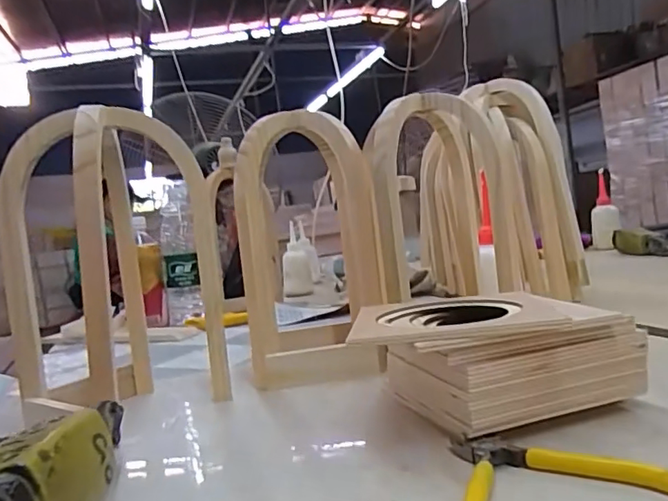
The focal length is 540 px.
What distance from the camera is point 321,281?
132.1 centimetres

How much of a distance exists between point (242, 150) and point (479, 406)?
303 millimetres

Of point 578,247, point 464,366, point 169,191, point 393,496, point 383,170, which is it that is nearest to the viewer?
point 393,496

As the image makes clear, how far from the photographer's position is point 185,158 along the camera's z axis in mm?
461

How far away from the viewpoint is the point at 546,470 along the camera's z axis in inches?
10.59

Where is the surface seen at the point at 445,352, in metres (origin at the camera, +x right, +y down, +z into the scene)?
(0.062, 0.057, 0.301)

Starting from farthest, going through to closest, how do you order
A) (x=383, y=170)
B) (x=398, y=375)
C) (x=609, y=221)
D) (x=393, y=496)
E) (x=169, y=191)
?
(x=609, y=221), (x=169, y=191), (x=383, y=170), (x=398, y=375), (x=393, y=496)

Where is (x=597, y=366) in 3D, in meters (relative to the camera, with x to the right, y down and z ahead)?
(0.156, 0.068, 0.317)

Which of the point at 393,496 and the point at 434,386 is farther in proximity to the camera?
the point at 434,386

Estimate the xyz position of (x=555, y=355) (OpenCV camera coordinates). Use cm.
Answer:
(12.8, 6.0, 31.0)

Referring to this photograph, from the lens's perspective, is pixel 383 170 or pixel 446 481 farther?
pixel 383 170

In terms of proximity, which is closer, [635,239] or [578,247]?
[578,247]

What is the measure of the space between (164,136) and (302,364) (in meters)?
0.23

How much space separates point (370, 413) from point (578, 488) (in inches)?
6.61

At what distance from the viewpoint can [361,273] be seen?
551mm

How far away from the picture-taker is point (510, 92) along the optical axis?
69.0 cm

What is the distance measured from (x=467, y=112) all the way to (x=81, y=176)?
0.32 metres

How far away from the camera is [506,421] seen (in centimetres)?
30.2

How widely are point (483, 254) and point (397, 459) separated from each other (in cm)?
34.5

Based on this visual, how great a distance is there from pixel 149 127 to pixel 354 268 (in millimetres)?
236

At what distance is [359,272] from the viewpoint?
1.810 feet

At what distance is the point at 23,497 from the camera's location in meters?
0.20

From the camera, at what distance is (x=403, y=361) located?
15.23 inches
